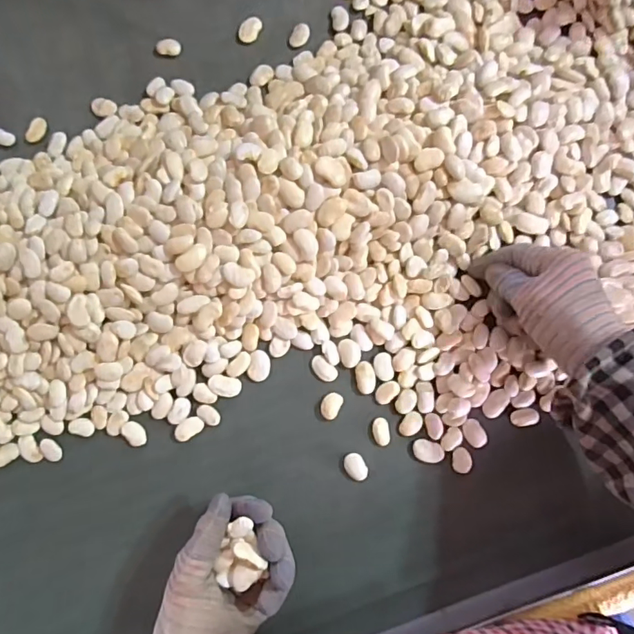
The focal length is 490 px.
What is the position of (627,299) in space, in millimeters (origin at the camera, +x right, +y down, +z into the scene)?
(277, -13, 470)

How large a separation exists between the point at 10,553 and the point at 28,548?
1.6 cm

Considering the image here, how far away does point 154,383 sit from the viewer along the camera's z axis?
0.412m

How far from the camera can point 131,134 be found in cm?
43.7

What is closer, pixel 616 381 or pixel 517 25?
pixel 616 381

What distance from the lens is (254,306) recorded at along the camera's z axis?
16.73 inches

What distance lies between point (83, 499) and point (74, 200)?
10.44 inches

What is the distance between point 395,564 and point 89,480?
279 mm

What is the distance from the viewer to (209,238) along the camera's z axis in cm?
41.5

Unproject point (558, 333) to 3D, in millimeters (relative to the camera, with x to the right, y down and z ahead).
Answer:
(177, 14, 381)

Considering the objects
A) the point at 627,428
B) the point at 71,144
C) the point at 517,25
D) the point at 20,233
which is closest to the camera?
the point at 627,428

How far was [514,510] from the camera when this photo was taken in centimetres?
43.9

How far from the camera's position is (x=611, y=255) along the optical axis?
0.481 m

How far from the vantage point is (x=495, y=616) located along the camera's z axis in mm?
389

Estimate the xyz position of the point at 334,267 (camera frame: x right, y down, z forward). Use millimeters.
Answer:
(13, -43, 441)

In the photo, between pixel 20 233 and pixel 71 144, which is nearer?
pixel 20 233

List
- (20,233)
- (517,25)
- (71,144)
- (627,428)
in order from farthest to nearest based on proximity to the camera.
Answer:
1. (517,25)
2. (71,144)
3. (20,233)
4. (627,428)

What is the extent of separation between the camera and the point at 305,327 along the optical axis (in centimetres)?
43.6

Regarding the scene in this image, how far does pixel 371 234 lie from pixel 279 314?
0.357 feet

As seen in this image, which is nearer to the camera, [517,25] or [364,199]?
[364,199]

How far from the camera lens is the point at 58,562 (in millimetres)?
395

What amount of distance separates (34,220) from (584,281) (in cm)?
44.8

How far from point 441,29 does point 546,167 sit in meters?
0.161
